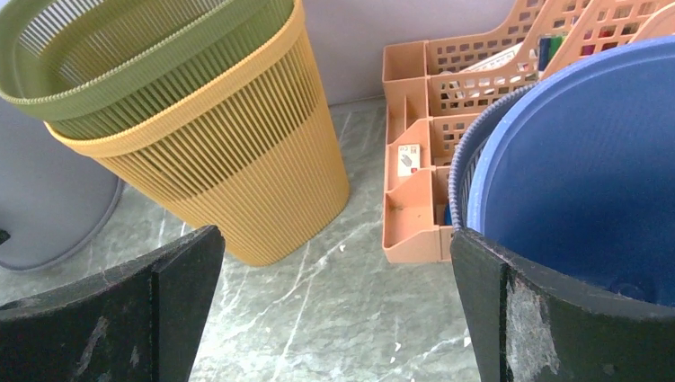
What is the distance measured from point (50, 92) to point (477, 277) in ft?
1.362

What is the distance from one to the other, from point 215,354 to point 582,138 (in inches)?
18.46

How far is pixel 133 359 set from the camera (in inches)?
3.57

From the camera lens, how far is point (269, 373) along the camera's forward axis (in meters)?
0.468

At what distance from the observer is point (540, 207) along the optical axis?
282mm

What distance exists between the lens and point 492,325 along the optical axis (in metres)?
0.104

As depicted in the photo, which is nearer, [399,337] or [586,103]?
[586,103]

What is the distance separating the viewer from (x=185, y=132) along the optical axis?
0.323 metres

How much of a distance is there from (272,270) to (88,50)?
0.342m

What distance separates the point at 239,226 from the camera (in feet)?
1.481

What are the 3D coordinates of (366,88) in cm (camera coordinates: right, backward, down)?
(5.0, -67.5, -17.8)

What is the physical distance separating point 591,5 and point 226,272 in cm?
53.3

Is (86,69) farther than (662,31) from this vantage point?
Yes

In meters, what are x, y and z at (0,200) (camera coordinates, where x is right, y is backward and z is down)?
(-0.467, -0.551, 0.014)

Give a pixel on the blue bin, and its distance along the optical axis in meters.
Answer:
(610, 153), 0.258 meters

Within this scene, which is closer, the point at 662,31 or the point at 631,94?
the point at 631,94

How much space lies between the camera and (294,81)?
0.359 m

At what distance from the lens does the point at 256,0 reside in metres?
0.285
